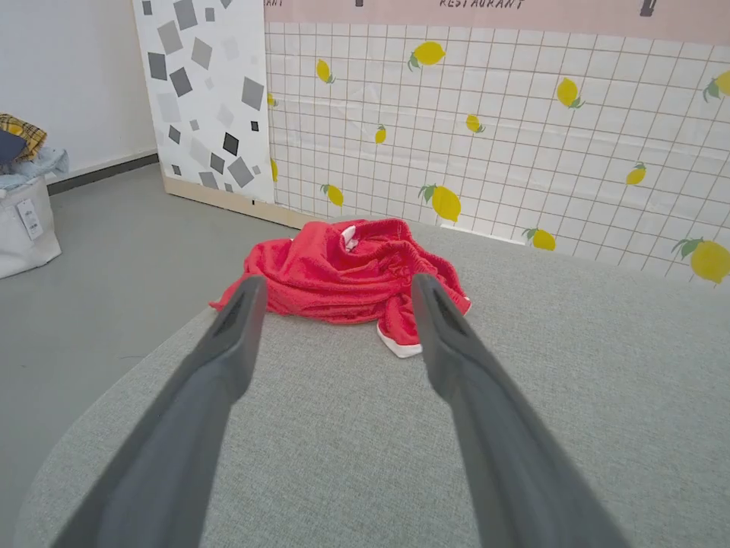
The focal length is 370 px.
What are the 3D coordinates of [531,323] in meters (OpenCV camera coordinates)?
(0.148, 0.044, 0.356)

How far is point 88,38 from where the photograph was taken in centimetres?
129.4

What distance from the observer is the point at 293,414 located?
10.33 inches

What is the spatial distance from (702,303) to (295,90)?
0.994m

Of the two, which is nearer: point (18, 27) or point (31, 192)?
point (31, 192)

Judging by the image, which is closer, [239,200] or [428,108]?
[428,108]

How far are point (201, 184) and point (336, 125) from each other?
63.2 centimetres

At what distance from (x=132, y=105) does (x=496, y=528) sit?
2.007 m

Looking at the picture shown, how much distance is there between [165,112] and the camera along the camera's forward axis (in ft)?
4.060

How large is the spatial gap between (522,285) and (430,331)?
0.331 m

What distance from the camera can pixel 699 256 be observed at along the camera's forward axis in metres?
0.873

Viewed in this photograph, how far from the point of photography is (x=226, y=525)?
0.205 m

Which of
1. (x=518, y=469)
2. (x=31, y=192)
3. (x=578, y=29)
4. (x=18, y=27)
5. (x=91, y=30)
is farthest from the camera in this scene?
(x=91, y=30)

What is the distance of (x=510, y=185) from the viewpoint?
955 mm

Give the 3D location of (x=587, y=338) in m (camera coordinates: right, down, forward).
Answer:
(0.190, 0.055, 0.344)

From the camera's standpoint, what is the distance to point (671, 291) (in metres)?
0.433

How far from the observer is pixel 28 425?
2.004ft

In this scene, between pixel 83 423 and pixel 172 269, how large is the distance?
0.881 meters

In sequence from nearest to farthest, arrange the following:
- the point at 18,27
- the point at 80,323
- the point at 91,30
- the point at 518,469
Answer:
the point at 518,469
the point at 80,323
the point at 18,27
the point at 91,30

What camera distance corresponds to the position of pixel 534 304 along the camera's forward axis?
15.15 inches

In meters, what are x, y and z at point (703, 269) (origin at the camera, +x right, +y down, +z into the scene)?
(0.744, -0.010, 0.882)

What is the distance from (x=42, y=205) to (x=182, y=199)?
1.730ft

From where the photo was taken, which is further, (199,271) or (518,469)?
(199,271)
